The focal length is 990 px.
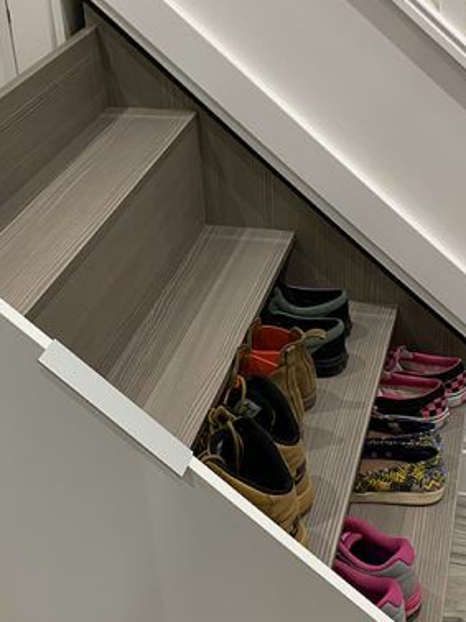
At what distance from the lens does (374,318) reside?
76.9 inches

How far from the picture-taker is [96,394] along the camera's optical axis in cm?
109

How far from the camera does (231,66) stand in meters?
1.64

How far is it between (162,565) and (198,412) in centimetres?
32

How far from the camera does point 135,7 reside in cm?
163

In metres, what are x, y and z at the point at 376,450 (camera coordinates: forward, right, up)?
(1.79, 0.26, -0.25)

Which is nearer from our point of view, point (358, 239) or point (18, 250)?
point (18, 250)

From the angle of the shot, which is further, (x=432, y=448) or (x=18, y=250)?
(x=432, y=448)

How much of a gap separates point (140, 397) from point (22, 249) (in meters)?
0.28

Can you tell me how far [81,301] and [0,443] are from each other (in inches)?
13.0

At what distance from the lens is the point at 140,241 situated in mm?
1667

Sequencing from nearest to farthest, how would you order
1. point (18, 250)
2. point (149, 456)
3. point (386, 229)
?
point (149, 456)
point (18, 250)
point (386, 229)

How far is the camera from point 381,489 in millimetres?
1712

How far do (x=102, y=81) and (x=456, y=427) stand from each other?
92 centimetres

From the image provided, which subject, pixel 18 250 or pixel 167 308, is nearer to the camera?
pixel 18 250

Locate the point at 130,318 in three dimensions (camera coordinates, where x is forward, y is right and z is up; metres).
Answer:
(1.64, -0.17, -0.01)

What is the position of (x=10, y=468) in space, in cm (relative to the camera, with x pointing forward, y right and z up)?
(119, -27, -19)

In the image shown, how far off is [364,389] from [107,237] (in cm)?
55

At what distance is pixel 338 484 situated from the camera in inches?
61.3

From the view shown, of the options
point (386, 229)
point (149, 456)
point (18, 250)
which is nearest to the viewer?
point (149, 456)

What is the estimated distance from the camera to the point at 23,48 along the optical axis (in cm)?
176

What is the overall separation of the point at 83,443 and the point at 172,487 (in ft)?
0.37

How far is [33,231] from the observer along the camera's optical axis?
147cm
